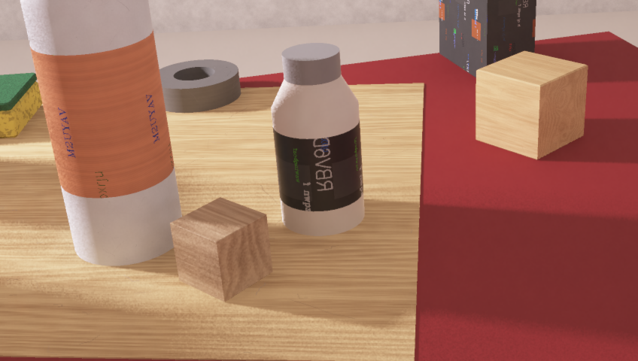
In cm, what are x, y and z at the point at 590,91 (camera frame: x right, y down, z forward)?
(19.7, -6.5, 64.3)

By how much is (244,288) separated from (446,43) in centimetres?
36.5

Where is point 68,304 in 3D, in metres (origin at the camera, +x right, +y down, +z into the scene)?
(-0.122, 0.061, 0.433)

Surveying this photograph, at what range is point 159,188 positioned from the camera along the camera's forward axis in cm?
45.9

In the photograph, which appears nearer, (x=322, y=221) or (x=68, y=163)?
(x=68, y=163)

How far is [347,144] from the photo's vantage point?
0.460 meters

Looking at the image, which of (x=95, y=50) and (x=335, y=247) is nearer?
(x=95, y=50)

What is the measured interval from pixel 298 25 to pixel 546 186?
354.6cm

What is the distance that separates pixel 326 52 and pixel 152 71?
88 mm

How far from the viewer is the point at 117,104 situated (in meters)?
0.428

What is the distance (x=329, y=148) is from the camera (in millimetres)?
455

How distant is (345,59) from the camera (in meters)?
3.507

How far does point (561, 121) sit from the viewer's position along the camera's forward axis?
54.9 cm

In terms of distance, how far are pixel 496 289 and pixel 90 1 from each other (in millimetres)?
231

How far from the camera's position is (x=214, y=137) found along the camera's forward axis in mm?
613

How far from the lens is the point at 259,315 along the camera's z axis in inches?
16.26

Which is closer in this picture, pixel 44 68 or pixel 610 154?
pixel 44 68
